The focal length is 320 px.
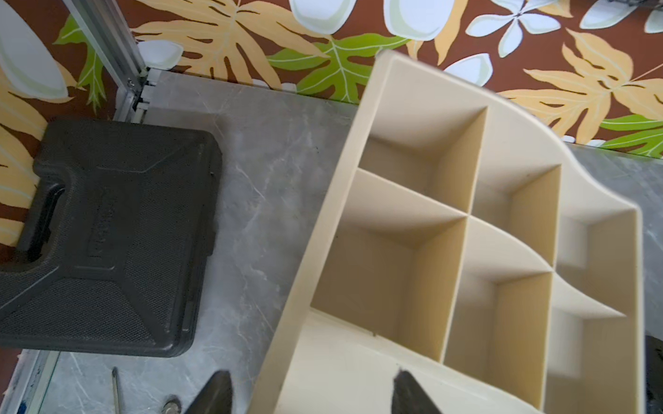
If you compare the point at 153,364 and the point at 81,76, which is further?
the point at 81,76

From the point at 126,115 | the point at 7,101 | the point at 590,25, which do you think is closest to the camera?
the point at 7,101

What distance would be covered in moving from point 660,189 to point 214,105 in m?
0.685

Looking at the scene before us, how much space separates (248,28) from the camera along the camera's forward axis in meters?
0.405

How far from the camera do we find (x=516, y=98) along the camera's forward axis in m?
0.479

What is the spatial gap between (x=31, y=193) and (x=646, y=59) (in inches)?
28.46

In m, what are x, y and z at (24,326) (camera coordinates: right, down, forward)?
(-0.278, 0.101, 0.268)

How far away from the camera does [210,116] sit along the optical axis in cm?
44.1

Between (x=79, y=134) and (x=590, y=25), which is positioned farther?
(x=590, y=25)

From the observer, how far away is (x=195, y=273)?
0.323 meters

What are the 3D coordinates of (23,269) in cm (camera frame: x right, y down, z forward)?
(-29.3, 5.6, 28.2)

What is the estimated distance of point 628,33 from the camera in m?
0.378

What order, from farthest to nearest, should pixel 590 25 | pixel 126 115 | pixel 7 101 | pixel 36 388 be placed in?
pixel 126 115, pixel 590 25, pixel 36 388, pixel 7 101

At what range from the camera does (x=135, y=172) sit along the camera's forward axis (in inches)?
13.09

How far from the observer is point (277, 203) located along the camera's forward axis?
0.414 metres

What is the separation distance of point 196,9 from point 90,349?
372 mm

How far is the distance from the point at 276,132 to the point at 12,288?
32.6cm

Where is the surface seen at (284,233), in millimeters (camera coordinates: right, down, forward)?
(-61, 31, 402)

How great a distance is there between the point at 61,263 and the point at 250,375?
0.217 meters

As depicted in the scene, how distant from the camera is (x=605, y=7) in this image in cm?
35.5

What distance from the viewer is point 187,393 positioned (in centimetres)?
32.5

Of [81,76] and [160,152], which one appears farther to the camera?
[81,76]

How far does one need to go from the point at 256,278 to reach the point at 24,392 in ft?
0.885
